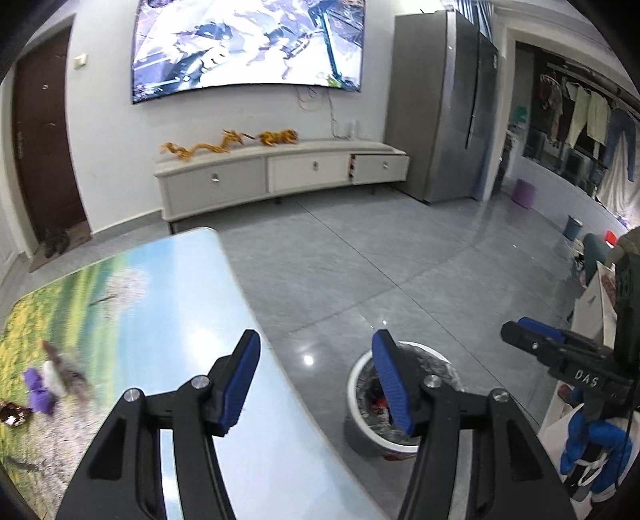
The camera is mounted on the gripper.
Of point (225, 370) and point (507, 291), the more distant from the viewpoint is point (507, 291).
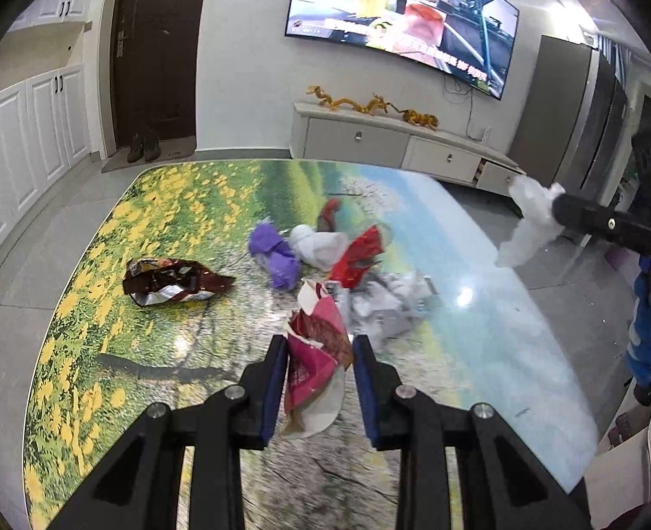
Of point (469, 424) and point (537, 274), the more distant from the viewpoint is point (537, 274).
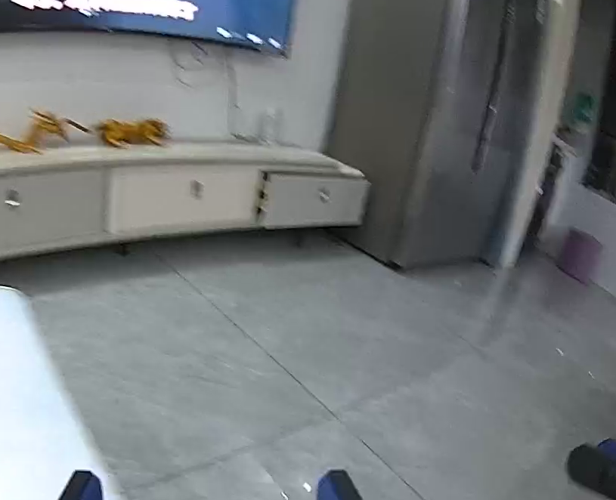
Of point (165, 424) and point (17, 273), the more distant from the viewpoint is point (17, 273).
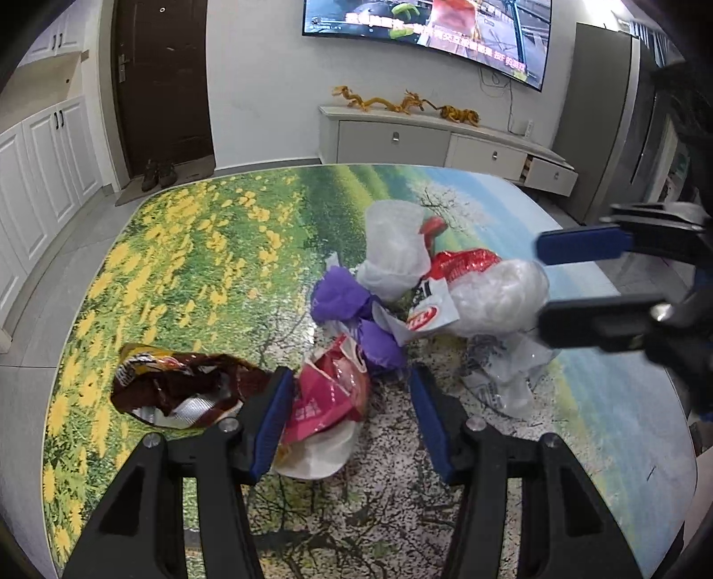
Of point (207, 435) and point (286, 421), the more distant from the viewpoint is point (286, 421).
